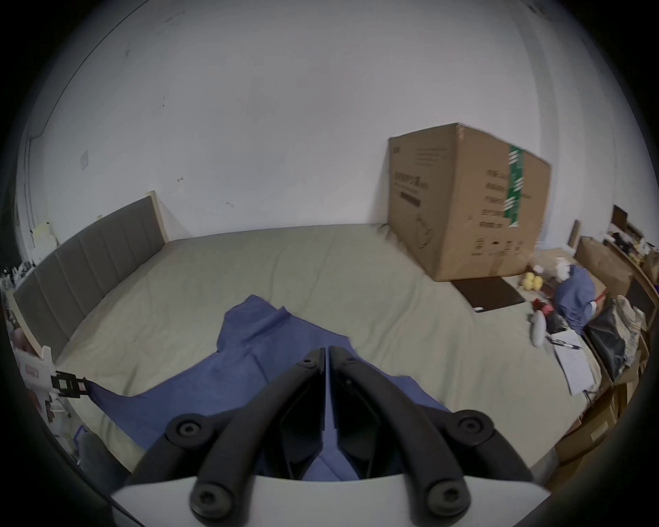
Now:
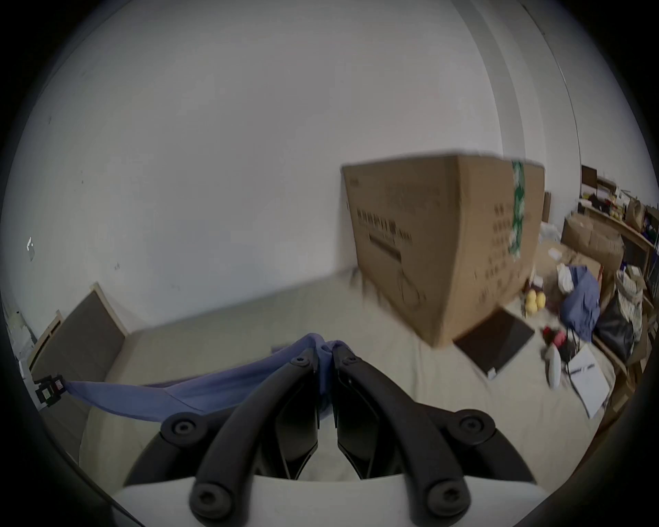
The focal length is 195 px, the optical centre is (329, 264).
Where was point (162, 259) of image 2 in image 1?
[229, 176]
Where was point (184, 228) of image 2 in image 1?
[256, 156]
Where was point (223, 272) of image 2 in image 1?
[277, 199]
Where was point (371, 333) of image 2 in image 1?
[387, 259]
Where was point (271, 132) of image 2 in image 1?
[343, 102]
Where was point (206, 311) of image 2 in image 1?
[252, 228]
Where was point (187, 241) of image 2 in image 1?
[255, 166]
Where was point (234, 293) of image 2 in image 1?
[281, 218]
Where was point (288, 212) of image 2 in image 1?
[343, 164]
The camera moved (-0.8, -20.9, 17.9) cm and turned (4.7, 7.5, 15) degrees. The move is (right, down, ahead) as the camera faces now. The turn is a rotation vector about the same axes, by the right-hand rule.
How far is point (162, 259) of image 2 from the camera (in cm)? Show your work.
Match in image 1: (229, 176)
Lens distortion: too large to triangulate
Depth by eye: about 66.2 cm
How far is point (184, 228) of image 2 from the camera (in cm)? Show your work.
Match in image 1: (256, 156)
Lens distortion: too large to triangulate
Depth by eye: about 65.9 cm
